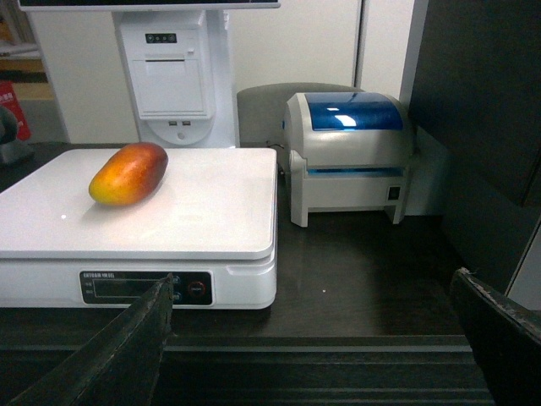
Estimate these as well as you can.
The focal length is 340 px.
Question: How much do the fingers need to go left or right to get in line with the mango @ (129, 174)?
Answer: left by 7.0 in

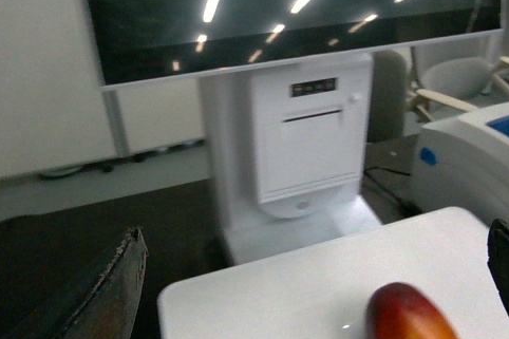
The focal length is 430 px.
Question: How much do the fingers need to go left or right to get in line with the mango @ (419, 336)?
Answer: right by 3.8 in

